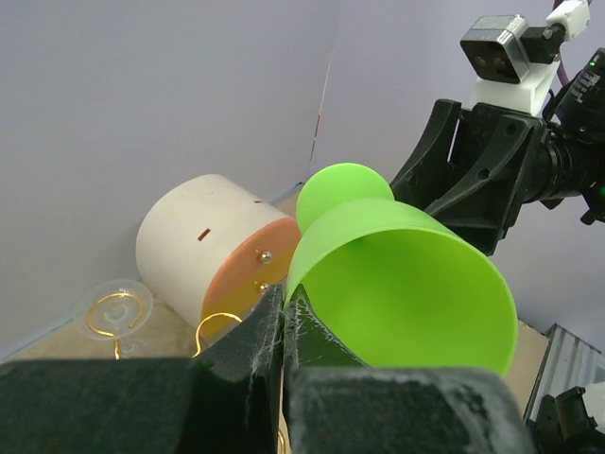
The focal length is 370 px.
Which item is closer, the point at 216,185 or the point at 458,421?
the point at 458,421

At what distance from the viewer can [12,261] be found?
53.1 centimetres

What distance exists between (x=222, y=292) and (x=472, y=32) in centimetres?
42.7

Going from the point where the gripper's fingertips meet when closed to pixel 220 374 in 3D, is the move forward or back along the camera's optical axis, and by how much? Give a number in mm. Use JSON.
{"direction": "back", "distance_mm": 106}

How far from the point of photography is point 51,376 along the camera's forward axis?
0.032 meters

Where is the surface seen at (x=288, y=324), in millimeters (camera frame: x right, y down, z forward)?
(-5, 26, 99)

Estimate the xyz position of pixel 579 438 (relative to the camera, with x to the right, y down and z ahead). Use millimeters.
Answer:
(393, 300, 525)

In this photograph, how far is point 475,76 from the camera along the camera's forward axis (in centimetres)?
70.6

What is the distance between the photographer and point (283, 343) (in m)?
0.092

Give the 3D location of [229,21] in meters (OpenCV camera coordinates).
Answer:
(-0.132, -0.352, 0.615)

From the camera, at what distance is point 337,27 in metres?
0.846

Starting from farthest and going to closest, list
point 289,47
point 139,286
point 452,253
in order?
1. point 289,47
2. point 139,286
3. point 452,253

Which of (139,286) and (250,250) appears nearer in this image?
(139,286)

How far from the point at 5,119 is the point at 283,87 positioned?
0.520 meters

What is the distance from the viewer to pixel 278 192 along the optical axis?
1.025 metres

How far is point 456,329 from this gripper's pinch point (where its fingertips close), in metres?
0.076

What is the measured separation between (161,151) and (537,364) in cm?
85.1

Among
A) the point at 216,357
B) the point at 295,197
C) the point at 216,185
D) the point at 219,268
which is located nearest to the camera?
the point at 216,357

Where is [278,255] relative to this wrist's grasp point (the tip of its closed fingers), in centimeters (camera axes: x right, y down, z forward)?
(-4.0, 1.8, 46.4)

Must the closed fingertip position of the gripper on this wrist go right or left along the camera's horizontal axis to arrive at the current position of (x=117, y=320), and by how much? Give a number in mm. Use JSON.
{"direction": "left", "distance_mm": 171}

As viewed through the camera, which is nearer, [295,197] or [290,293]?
[290,293]

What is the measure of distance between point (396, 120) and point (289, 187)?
0.356 meters

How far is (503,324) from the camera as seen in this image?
5.43 inches

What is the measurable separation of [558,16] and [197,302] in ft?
1.612

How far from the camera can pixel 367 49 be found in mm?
822

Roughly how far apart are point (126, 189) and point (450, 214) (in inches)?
21.70

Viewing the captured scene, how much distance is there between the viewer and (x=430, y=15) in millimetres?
710
